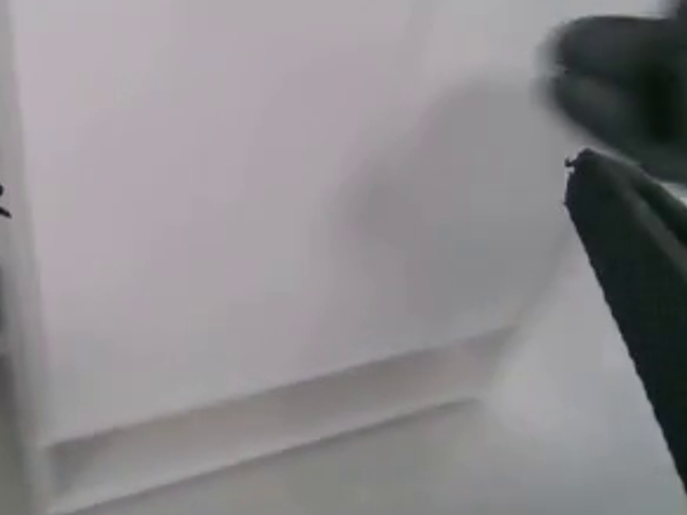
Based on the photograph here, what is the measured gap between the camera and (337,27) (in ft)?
1.328

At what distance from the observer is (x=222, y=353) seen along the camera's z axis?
58.6cm

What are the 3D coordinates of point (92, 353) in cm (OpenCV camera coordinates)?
(-17.1, 6.6, 50.9)

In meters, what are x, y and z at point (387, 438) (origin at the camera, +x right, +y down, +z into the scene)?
(0.039, 0.180, 0.795)

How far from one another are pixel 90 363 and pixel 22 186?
0.573 ft

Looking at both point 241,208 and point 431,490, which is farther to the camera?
point 431,490

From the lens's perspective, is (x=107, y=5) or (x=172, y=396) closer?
(x=107, y=5)

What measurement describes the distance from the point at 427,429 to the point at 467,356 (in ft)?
0.277

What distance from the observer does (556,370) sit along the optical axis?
898mm

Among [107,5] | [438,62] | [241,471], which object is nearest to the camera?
[107,5]

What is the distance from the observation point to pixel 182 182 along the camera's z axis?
434 millimetres

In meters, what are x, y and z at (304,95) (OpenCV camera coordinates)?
(-0.023, -0.092, 0.429)

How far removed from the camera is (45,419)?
53.9cm

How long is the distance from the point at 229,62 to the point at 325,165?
4.54 inches

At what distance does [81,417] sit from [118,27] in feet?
1.089

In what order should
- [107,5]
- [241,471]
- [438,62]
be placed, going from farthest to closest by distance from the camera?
[241,471] > [438,62] > [107,5]

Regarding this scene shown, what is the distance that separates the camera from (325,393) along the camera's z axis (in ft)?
2.513

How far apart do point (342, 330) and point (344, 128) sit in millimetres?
227

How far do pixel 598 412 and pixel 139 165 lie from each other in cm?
63.6

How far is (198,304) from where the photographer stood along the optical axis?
0.527 meters

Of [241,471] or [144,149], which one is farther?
[241,471]

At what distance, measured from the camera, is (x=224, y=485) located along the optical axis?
720mm

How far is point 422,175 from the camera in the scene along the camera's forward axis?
0.537 metres
